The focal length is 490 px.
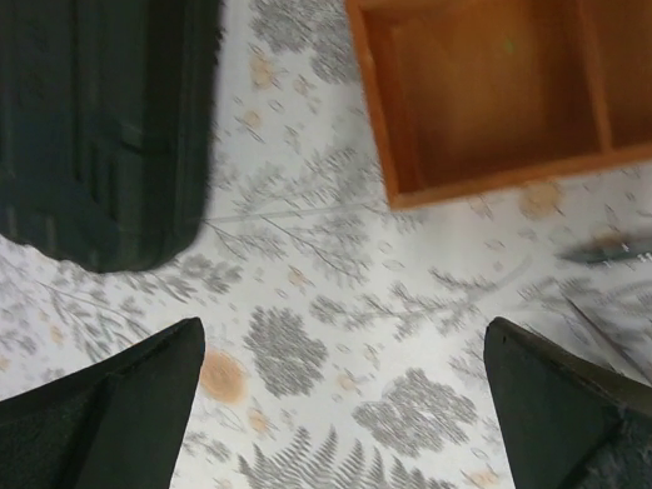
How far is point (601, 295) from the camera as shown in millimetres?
230

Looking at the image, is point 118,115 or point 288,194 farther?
point 288,194

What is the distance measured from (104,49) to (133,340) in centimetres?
21.4

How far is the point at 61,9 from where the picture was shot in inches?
9.60

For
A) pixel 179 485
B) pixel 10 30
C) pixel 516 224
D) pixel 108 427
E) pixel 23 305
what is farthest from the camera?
pixel 23 305

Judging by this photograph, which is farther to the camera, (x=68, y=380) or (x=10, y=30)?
(x=10, y=30)

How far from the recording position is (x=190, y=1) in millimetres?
251

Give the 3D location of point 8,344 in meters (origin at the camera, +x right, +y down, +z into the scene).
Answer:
(-0.279, 0.088, 0.434)

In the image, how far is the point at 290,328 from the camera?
30.8 centimetres

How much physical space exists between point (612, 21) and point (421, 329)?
17.1cm

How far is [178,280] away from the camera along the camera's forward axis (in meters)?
0.338

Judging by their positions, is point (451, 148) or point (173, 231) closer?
point (451, 148)

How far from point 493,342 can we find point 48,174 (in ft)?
0.813

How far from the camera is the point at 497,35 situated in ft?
0.737

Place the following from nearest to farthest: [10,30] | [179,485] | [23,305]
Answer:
[10,30] → [179,485] → [23,305]

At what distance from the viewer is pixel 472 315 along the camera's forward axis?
0.849 feet

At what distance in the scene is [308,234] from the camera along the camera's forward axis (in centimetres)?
29.0

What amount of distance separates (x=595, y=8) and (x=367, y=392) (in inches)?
8.99

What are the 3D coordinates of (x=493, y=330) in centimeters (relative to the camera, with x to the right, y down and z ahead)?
(4.9, 2.5, 13.9)

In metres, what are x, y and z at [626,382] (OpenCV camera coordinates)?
(0.058, 0.027, 0.090)

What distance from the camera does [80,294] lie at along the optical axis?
1.252 feet

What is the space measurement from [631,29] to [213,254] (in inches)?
9.94

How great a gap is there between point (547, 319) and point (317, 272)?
0.130 m
